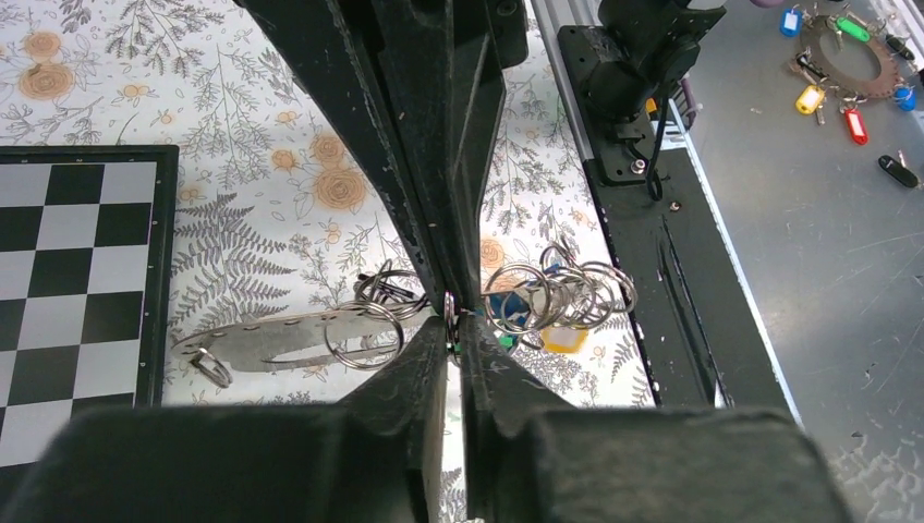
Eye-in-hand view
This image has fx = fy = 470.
Quick one: lateral offset from the jaws to the yellow tag located at (562,340)?
1: 8.5 centimetres right
2: 8.5 centimetres left
1
I need the approach-axis distance from the fingertips to the yellow tag located at (562,340).
1: 4.1 centimetres
2: 7.1 centimetres
3: 12.4 centimetres
3
